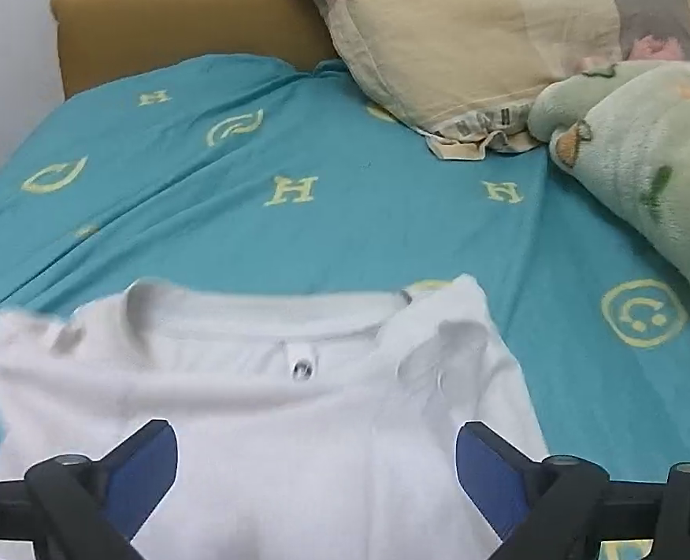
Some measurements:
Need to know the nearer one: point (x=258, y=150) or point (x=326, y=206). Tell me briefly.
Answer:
Point (x=326, y=206) is the nearer one.
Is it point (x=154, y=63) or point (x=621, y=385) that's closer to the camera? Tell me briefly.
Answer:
Should be point (x=621, y=385).
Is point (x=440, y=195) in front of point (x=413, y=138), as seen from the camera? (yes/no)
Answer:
Yes
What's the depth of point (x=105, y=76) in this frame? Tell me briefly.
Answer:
It's roughly 28.0 inches from the lens.
